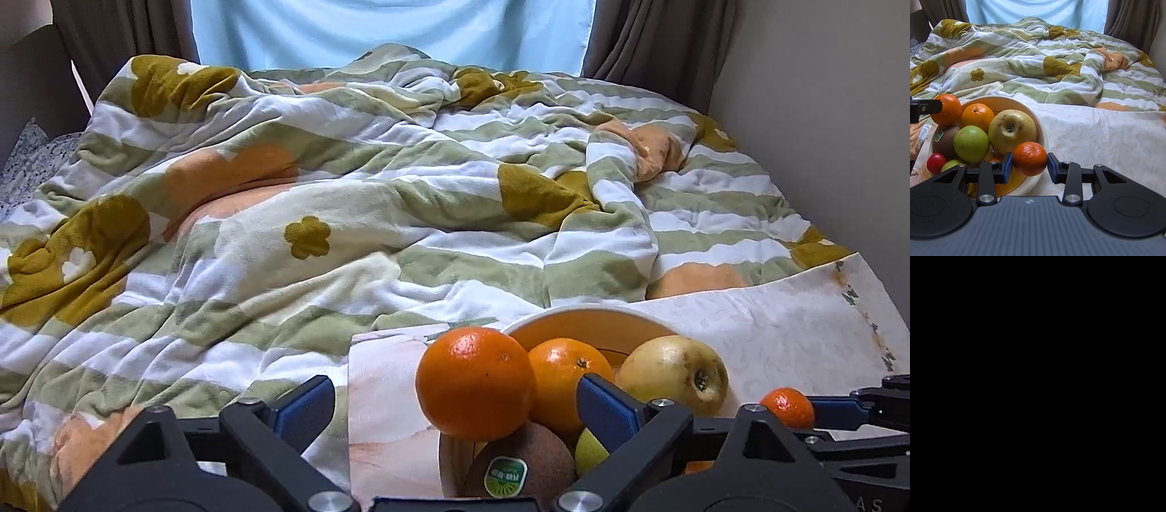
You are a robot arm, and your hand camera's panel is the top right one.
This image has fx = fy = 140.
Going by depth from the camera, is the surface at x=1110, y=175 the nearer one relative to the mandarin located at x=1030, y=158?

Yes.

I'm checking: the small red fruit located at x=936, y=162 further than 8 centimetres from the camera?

Yes.

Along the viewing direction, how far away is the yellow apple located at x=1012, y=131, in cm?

Looks like 18.8 centimetres.

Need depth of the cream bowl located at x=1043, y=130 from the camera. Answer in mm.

The cream bowl located at x=1043, y=130 sits about 216 millimetres away.

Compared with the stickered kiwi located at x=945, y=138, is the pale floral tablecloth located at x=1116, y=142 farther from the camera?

Yes.

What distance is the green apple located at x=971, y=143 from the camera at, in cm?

The camera is 17.5 centimetres from the green apple located at x=971, y=143.

